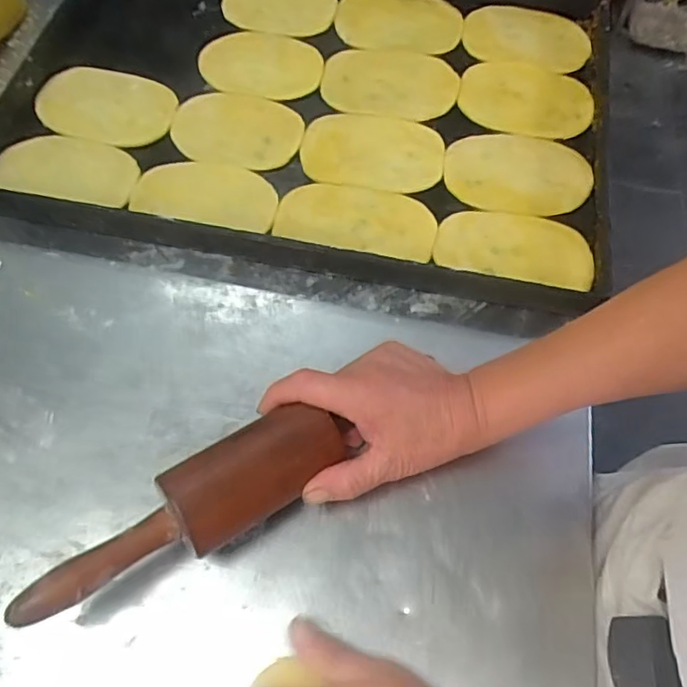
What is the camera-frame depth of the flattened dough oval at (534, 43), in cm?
67.3
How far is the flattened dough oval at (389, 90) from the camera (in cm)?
64.2
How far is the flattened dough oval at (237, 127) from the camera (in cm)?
60.0
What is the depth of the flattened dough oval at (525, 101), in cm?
63.3
